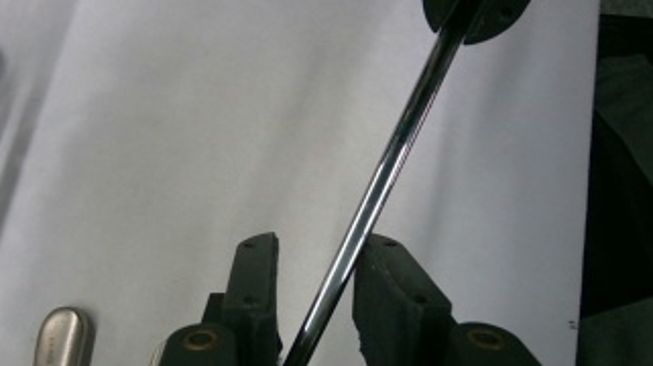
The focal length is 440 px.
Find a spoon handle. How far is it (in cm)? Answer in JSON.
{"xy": [64, 350], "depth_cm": 15.8}
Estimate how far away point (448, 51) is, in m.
0.10
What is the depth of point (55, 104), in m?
0.18
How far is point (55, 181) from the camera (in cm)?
17.5
